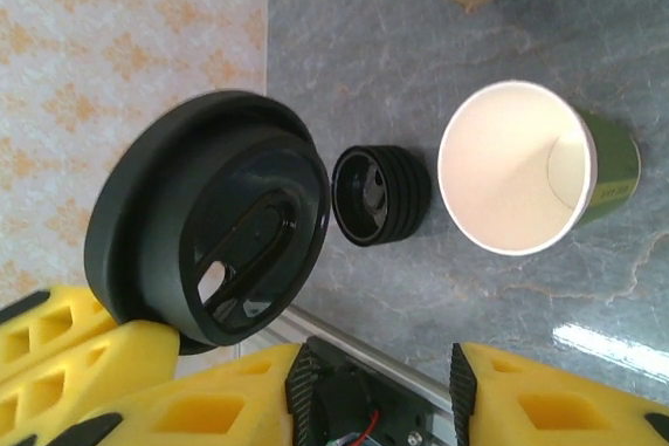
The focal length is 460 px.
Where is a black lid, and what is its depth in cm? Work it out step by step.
Position in the image: (222, 183)
Opposite edges: (160, 321), (270, 101)
Size in the image = √((270 - 160)² + (321 - 101)²) = 246 px
Real size ≈ 7.1 cm
Depth = focal length · real size / size in the image = 460 · 7.1 / 246 = 13.3 cm
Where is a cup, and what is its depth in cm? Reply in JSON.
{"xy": [531, 166], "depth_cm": 31.7}
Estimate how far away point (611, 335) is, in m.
0.302
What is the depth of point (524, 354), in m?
0.351
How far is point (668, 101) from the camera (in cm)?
27.3
